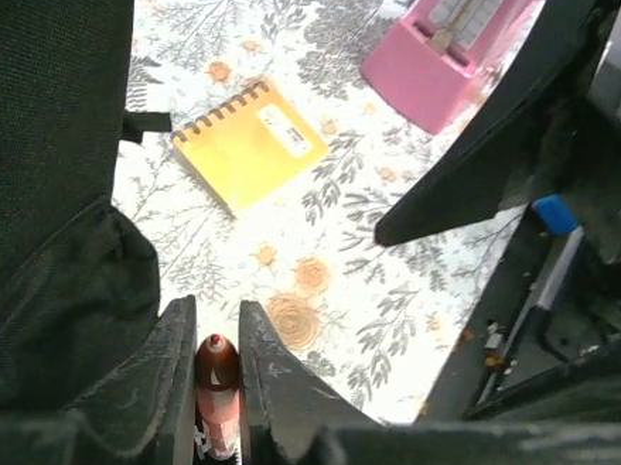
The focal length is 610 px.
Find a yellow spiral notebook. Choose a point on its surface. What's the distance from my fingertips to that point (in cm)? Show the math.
Where the fingertips would meet: pixel (220, 315), depth: about 14.9 cm
Yellow spiral notebook: pixel (249, 147), depth: about 48.3 cm
Ahead = object depth - fingertip depth = 48.3 - 14.9 = 33.4 cm
Right of the fingertips: about 1.8 cm
Down from the fingertips: about -9.1 cm
Straight-line distance = sqrt(ahead^2 + right^2 + down^2) = sqrt(33.4^2 + 1.8^2 + (-9.1)^2) = 34.7 cm
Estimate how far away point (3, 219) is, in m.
0.18
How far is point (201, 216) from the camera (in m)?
0.46
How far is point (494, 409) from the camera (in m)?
0.19
